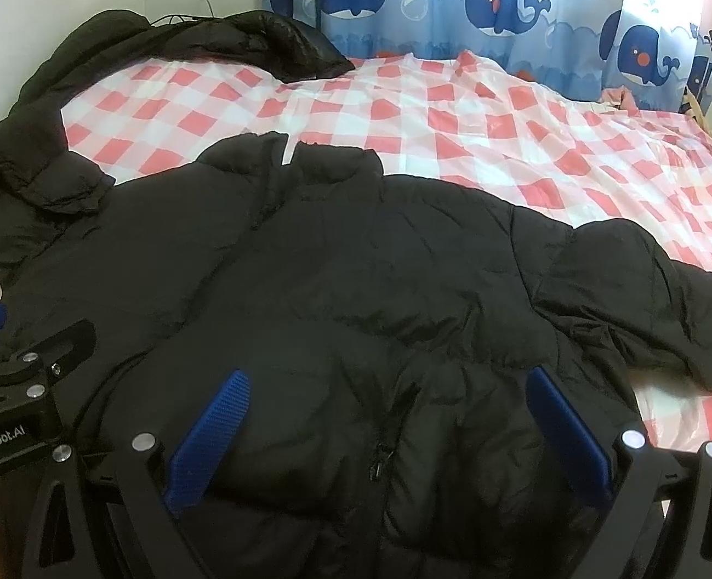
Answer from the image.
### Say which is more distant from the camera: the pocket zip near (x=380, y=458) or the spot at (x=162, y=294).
The spot at (x=162, y=294).

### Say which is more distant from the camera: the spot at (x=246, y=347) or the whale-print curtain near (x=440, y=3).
The whale-print curtain near (x=440, y=3).

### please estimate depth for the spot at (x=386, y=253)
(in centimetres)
27.5 cm.

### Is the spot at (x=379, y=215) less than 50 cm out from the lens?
Yes.

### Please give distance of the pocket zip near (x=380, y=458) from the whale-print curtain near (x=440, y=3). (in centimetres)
101.7 cm.

